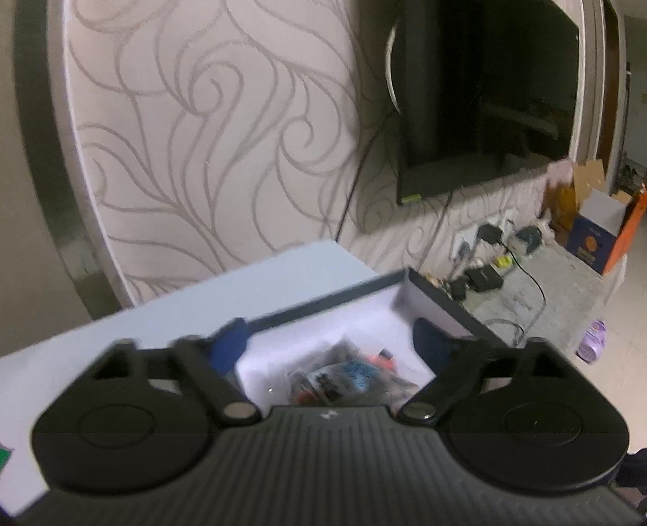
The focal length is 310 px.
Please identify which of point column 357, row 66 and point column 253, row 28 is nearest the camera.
Looks like point column 253, row 28.

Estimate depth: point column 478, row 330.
The depth is 21.0 cm.

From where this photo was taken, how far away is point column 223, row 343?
I'd say 11.3 cm.

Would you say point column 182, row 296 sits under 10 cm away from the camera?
No.

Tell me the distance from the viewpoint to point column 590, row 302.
Around 72.4 cm.

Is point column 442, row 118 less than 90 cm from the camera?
Yes.

